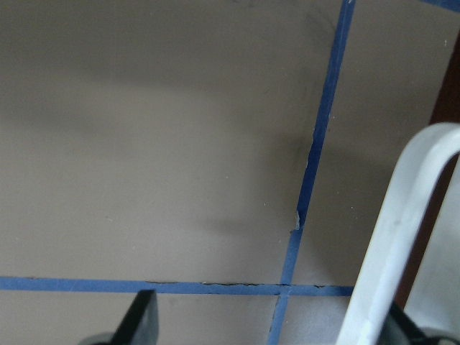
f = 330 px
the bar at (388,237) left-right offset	right: 0.05 meters
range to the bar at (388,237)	0.12 meters
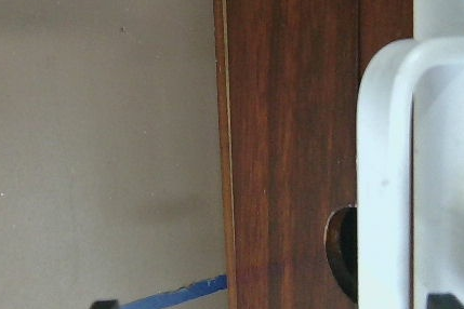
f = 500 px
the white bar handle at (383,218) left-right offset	right: 0.03 meters
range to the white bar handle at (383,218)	0.14 meters
